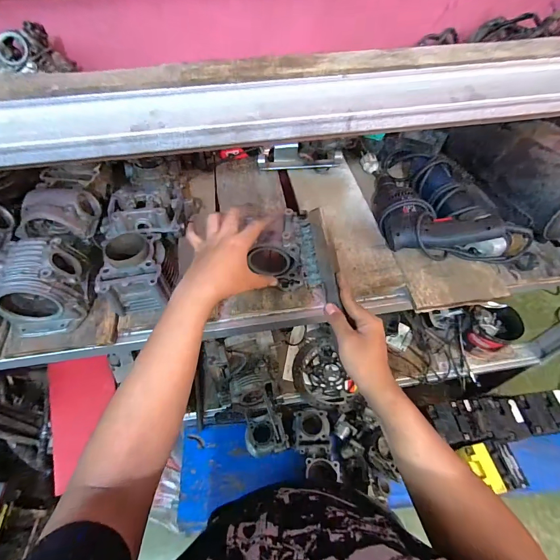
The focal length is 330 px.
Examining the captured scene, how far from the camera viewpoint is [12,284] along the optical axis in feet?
1.575

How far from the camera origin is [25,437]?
3.120 feet

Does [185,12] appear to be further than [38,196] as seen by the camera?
Yes

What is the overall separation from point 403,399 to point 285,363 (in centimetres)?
72.5

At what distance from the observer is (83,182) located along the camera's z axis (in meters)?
0.665

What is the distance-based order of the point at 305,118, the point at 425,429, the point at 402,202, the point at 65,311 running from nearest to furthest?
the point at 305,118 → the point at 425,429 → the point at 65,311 → the point at 402,202

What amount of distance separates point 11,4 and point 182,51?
324mm

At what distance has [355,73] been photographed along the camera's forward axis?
0.860 ft

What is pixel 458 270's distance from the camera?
620 mm

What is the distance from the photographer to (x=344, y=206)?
720mm

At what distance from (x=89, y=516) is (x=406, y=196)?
659 mm

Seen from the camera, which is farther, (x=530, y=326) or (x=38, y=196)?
(x=530, y=326)

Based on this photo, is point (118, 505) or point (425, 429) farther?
point (425, 429)

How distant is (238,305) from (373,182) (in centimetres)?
43.8

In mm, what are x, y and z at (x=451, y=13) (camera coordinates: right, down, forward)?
(402, -625, 782)

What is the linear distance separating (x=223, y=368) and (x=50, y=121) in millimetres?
779

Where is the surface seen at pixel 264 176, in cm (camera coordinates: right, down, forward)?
(-3.7, -24.5, 78.5)

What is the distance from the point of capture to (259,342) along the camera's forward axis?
3.089 ft

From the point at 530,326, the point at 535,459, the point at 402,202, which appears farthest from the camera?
the point at 530,326

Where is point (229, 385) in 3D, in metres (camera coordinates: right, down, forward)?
(-0.139, 0.289, 0.908)

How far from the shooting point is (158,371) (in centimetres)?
37.7

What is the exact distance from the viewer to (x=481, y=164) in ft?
2.253

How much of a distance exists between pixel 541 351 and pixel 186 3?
56.31 inches
